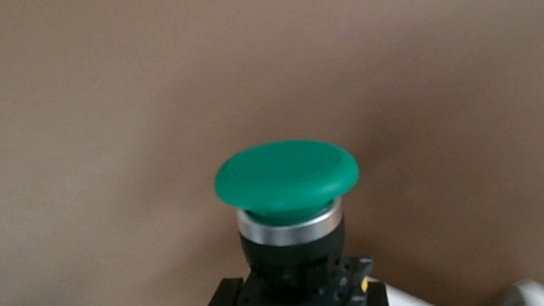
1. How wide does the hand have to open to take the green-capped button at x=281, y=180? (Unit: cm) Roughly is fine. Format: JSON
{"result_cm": 4}
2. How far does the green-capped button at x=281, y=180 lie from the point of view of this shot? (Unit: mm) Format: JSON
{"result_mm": 133}
